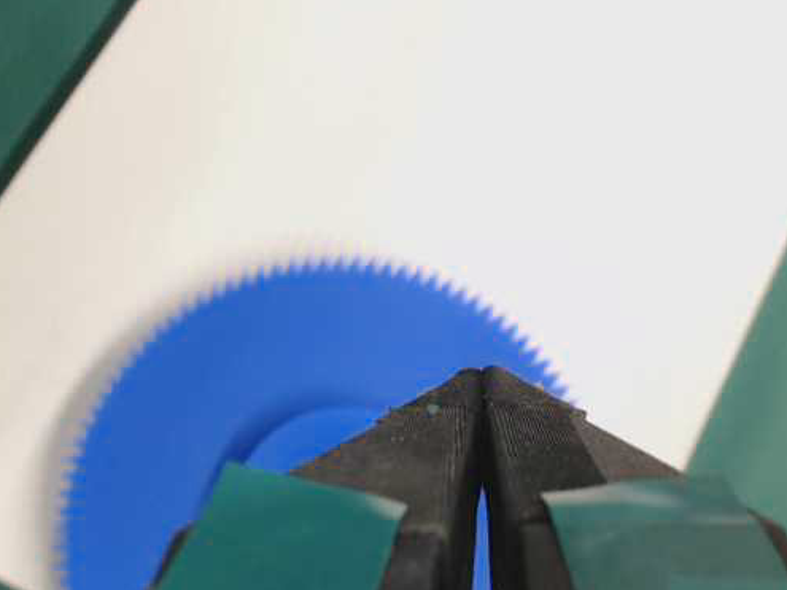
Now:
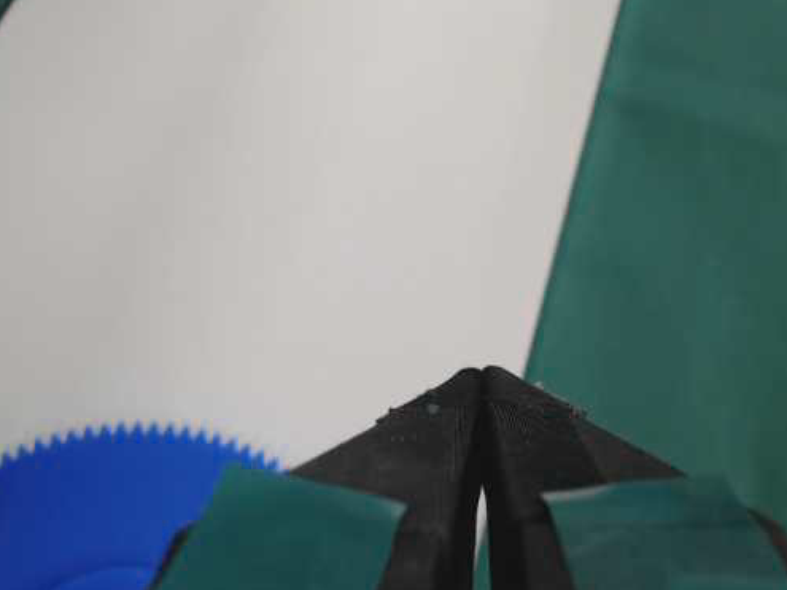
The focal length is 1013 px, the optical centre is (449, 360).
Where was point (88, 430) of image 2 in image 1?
[342, 265]
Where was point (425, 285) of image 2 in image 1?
[692, 169]
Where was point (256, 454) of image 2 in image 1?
[498, 318]
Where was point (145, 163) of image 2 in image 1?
out of view
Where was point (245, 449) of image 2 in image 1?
[489, 312]
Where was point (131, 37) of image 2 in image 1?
out of view
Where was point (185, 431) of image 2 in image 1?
[434, 284]
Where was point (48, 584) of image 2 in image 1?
[290, 413]
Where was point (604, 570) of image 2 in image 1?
on the gripper
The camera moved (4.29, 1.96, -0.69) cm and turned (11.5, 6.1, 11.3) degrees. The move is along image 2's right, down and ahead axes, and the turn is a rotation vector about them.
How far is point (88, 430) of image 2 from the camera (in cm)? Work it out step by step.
In image 1: (342, 265)
Lens distortion: small
Corrected for the turn = (342, 265) rotated by (-11.5, -6.1, -11.3) degrees = (234, 502)
Parallax in x = 234 - 88 = 146 px
Pixels from centre = 234 - 449 = -215 px
Depth = (focal length * move right - pixels from centre * move ahead) / parallax = (1013 * 4.29 - (-215) * (-0.69)) / 146 = (4345.77 - 148.35) / 146 = 4197.42 / 146 = 28.7 cm
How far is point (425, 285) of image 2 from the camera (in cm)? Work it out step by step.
In image 1: (692, 169)
Lens distortion: small
Corrected for the turn = (692, 169) rotated by (-11.5, -6.1, -11.3) degrees = (556, 343)
Parallax in x = 556 - 425 = 131 px
Pixels from centre = 556 - 449 = 107 px
Depth = (focal length * move right - pixels from centre * move ahead) / parallax = (1013 * 4.29 - 107 * (-0.69)) / 131 = (4345.77 - (-73.83)) / 131 = 4419.6 / 131 = 33.7 cm
